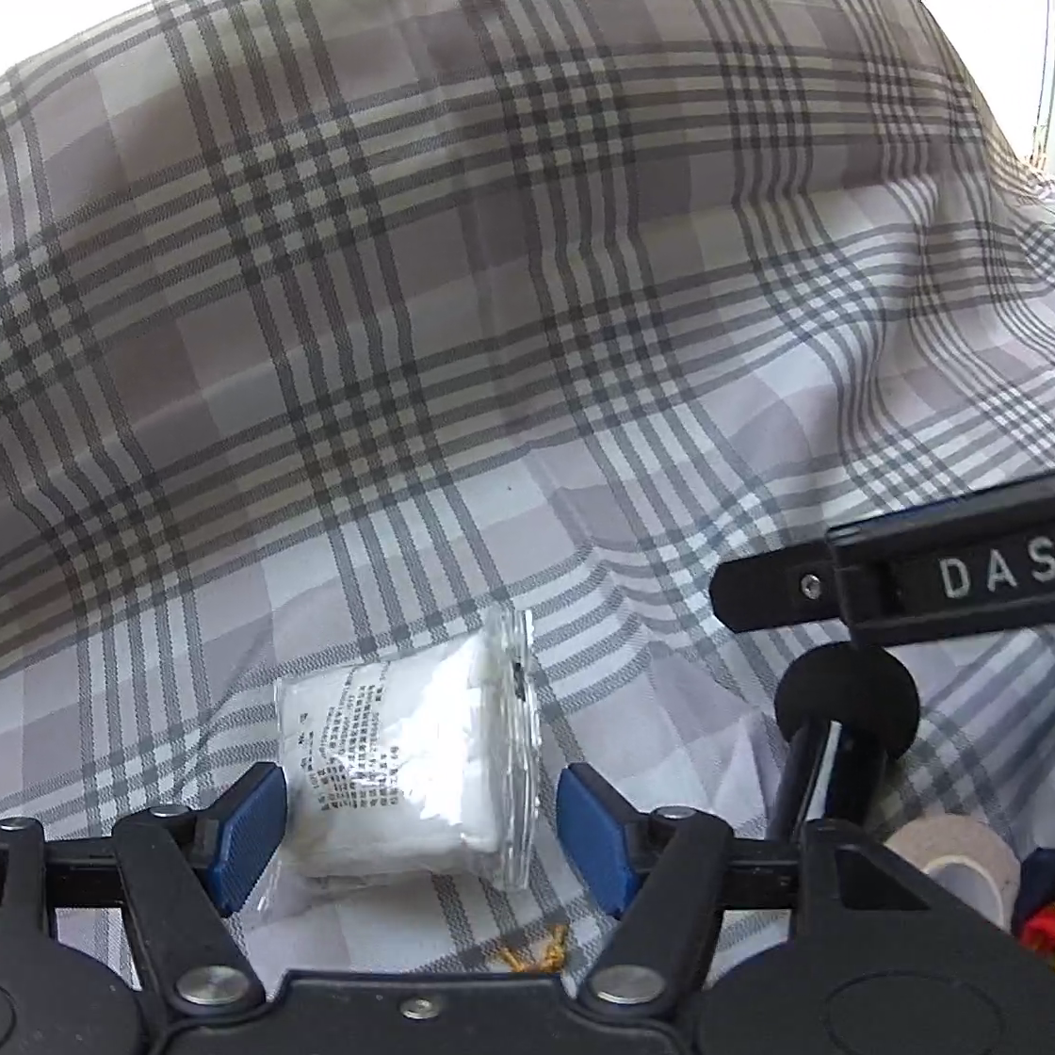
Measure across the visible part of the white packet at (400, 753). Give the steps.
Physical span ≈ 5.4 cm
Edges: (281, 759), (538, 748)
Span in pixels = √((538 − 281)² + (759 − 748)²) = 257 px
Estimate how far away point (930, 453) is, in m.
0.221
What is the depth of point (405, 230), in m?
0.207
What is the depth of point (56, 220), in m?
0.172
